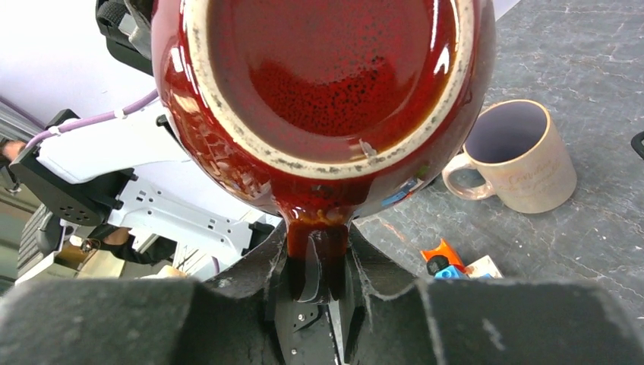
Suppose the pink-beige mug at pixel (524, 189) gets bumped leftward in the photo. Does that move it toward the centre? yes
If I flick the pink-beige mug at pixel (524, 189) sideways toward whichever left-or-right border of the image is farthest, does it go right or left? left
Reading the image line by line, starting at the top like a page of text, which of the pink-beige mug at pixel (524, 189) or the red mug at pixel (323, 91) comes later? the pink-beige mug
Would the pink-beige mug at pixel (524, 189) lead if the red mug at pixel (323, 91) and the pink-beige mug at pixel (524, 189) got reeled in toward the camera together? no
